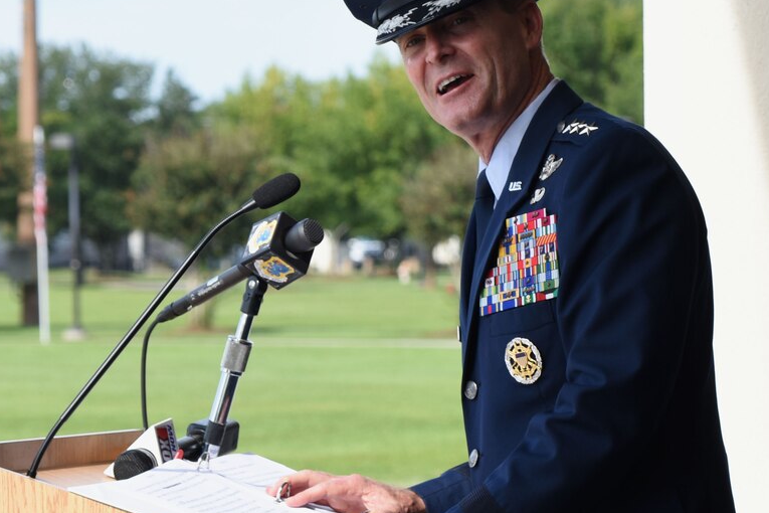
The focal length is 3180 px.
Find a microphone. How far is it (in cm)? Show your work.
Pixel: (252, 202)
Endpoints: (27, 472), (289, 170)
Apparent size = √((289 - 27)² + (472 - 170)²) = 400 px
Actual size ≈ 45.0 cm
Distance from the camera = focal length × actual size / apparent size = 3180 × 45.0 / 400 = 357.8 cm
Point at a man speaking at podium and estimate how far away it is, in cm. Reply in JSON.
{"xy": [550, 361], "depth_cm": 350.6}
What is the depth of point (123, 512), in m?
3.387
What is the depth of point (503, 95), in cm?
359.6
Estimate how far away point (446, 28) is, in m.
3.576
